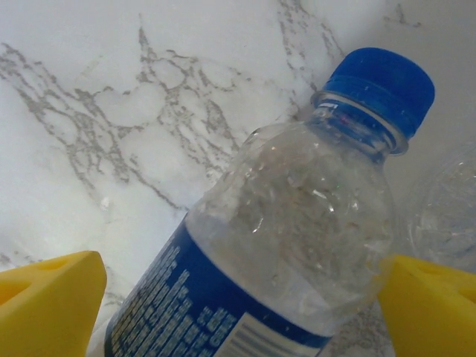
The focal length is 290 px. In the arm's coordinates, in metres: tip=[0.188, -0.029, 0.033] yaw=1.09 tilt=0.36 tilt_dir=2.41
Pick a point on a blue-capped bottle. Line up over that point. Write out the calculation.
Blue-capped bottle: at (270, 263)
Spot straight below the gripper: (239, 267)
Offset right in the picture: about 0.004 m
Offset up in the picture: about 0.016 m
Picture right, in the arm's axes = (cos(yaw), sin(yaw)) = (cos(1.09), sin(1.09)) = (0.462, 0.887)
Picture up, in the arm's axes = (-sin(yaw), cos(yaw)) = (-0.887, 0.462)
Move = offset right * picture right + offset up * picture up = 0.004 * (0.462, 0.887) + 0.016 * (-0.887, 0.462) = (-0.012, 0.011) m
New position = tip + move = (0.188, -0.029) + (-0.012, 0.011) = (0.176, -0.018) m
Length of the move = sqrt((-0.012)^2 + 0.011^2) = 0.016 m
Lined up before moving (within 0.02 m)? 0.016 < 0.02, so yes
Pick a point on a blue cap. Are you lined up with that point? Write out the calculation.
Blue cap: at (381, 79)
Spot straight below the gripper: (239, 267)
Offset right in the picture: about 0.036 m
Offset up in the picture: about 0.058 m
Picture right, in the arm's axes = (cos(yaw), sin(yaw)) = (cos(1.09), sin(1.09)) = (0.462, 0.887)
Picture up, in the arm's axes = (-sin(yaw), cos(yaw)) = (-0.887, 0.462)
Move = offset right * picture right + offset up * picture up = 0.036 * (0.462, 0.887) + 0.058 * (-0.887, 0.462) = (-0.035, 0.059) m
New position = tip + move = (0.188, -0.029) + (-0.035, 0.059) = (0.153, 0.030) m
Length of the move = sqrt((-0.035)^2 + 0.059^2) = 0.069 m
Lined up (within 0.02 m)? 0.069 >= 0.02, so no
